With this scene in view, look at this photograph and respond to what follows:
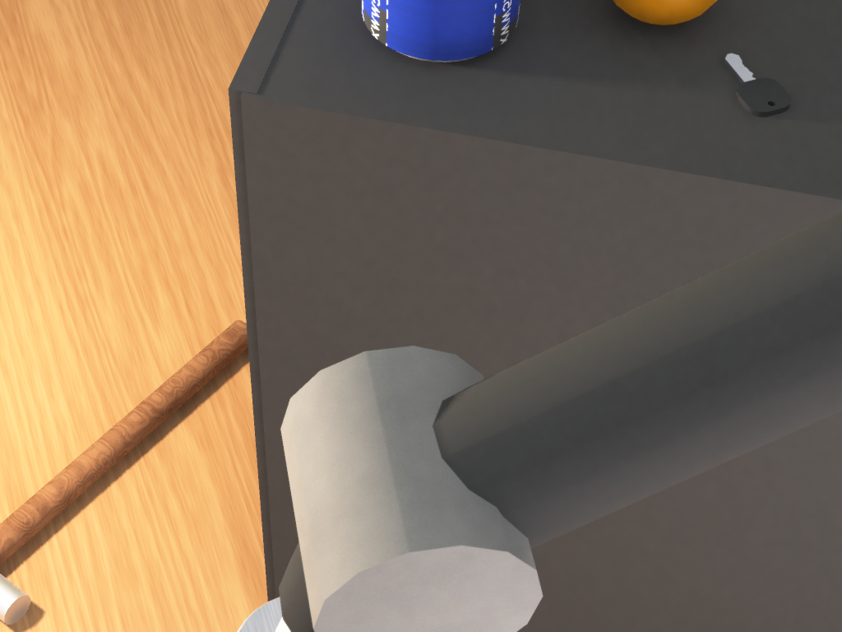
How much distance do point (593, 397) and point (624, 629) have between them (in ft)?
1.985

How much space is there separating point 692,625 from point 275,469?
1.020ft

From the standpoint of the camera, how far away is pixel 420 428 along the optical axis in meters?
0.584

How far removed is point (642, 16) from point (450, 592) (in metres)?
0.407

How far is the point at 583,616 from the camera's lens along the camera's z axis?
1.130 m

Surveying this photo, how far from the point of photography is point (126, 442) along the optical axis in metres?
1.323

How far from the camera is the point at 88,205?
1.535m

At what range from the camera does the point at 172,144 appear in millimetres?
1596

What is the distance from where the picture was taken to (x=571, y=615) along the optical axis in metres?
1.132

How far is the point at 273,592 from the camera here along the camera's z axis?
1206mm

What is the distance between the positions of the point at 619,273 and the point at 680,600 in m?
0.317

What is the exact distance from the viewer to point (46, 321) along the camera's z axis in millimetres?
1435

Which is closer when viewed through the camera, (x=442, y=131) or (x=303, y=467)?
(x=303, y=467)

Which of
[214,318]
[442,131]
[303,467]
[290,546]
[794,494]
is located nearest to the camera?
[303,467]

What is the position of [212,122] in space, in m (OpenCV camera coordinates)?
(-0.213, -0.198, 1.620)

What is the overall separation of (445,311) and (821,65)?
251mm

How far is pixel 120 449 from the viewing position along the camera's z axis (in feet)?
4.327

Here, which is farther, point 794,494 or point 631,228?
point 794,494

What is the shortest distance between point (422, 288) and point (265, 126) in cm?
13.7

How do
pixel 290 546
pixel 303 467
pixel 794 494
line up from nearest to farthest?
pixel 303 467 < pixel 794 494 < pixel 290 546

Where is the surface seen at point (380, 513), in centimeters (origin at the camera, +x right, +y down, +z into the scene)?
(-1.4, 7.0, 56.2)

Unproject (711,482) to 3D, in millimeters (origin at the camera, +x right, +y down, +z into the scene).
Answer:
(181, 103, 986)

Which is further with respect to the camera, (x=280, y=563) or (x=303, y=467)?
(x=280, y=563)
